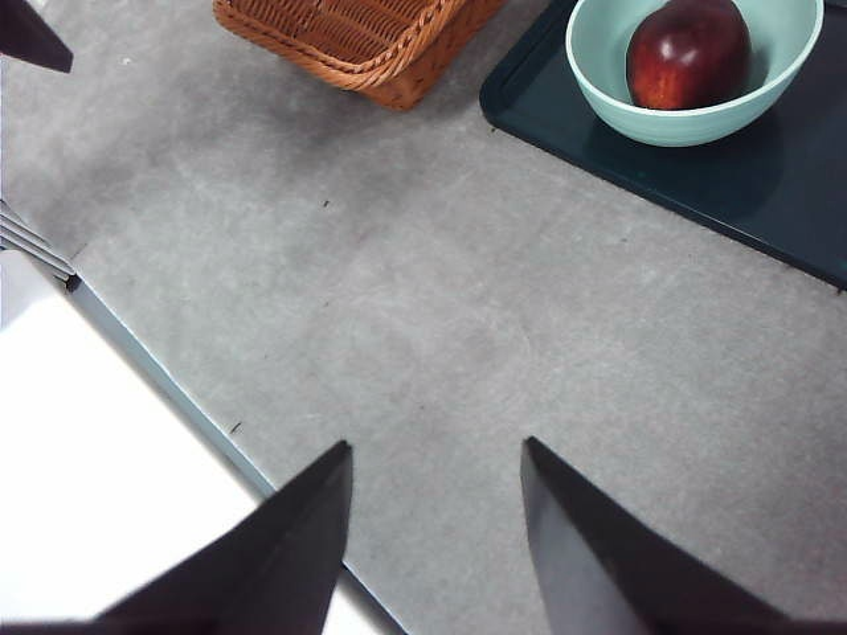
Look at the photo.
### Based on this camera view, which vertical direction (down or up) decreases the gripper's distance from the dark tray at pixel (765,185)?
up

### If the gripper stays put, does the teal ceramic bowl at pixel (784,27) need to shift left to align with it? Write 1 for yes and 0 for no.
1

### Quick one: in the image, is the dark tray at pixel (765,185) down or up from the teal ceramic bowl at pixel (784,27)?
down

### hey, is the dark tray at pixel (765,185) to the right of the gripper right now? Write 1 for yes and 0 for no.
1

